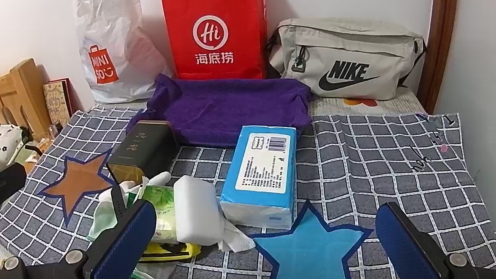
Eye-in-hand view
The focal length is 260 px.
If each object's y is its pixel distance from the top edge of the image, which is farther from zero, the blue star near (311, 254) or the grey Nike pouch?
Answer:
the blue star
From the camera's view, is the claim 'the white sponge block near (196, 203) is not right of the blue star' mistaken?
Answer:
no
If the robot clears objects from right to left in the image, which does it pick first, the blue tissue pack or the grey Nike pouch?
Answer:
the grey Nike pouch
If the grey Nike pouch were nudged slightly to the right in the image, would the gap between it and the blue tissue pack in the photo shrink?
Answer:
no
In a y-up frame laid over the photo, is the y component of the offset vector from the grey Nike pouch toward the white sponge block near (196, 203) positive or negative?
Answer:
negative
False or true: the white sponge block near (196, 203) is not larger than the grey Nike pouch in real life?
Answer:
true
